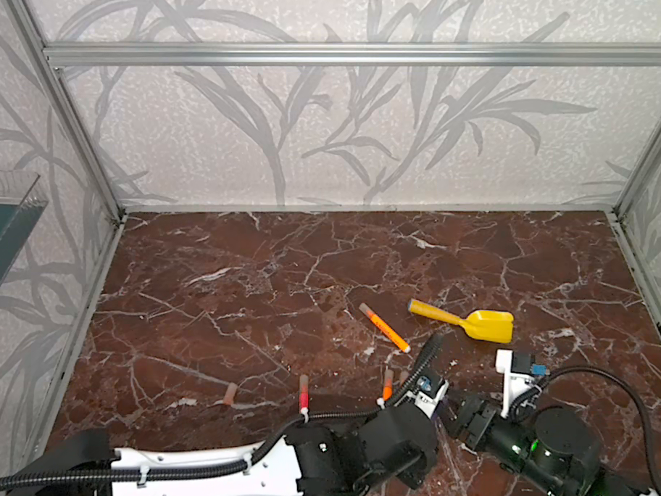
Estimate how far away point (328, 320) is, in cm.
104.8
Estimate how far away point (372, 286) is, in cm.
110.0
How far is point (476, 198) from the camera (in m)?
1.27
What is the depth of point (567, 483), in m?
0.65
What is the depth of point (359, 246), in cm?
116.9
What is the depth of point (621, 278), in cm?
112.2
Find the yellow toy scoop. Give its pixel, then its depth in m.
(486, 325), 1.035 m
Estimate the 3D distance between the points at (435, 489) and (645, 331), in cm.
52.9
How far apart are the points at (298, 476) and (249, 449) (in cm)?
5.6
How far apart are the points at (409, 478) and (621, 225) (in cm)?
88.5
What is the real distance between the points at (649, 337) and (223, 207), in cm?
95.1
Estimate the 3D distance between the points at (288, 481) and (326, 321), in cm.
53.8
